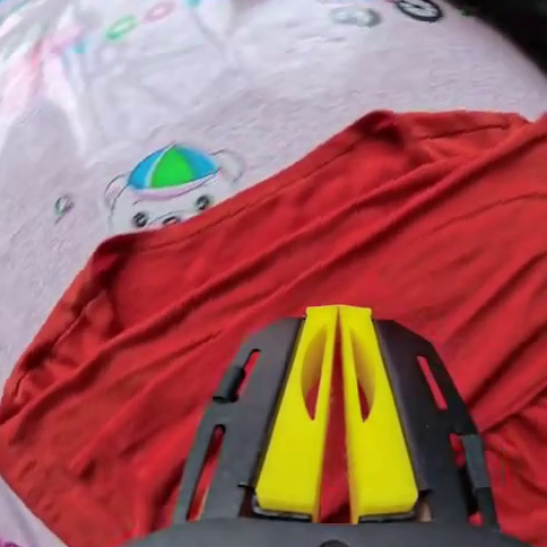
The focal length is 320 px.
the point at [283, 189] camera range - 287 millimeters.
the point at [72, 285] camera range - 274 millimeters.
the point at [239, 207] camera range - 288 millimeters.
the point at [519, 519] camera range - 189 millimeters.
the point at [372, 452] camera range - 64 millimeters.
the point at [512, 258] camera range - 233 millimeters.
